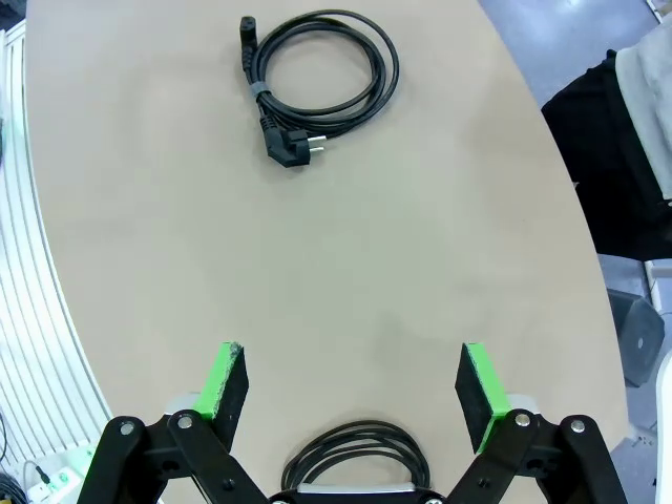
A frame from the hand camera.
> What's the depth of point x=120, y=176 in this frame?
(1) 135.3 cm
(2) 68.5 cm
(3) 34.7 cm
(3)
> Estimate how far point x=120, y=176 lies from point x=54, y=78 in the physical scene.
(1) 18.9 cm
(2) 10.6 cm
(1)
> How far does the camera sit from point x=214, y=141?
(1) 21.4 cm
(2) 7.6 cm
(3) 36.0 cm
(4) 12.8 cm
(3)
